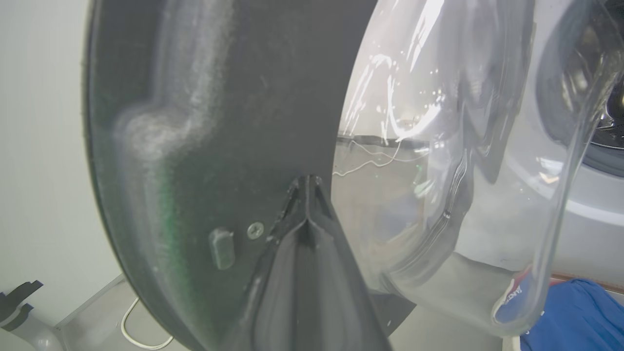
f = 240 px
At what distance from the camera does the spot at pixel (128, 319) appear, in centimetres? 66.5 centimetres.
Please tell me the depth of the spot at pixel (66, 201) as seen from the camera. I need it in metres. 0.539 metres.
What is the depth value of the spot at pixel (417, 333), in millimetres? 509 millimetres.
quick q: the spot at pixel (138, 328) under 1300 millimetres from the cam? Yes.
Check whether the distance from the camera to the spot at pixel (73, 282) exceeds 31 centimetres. Yes.
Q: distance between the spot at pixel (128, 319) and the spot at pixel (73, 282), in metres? 0.180 metres.
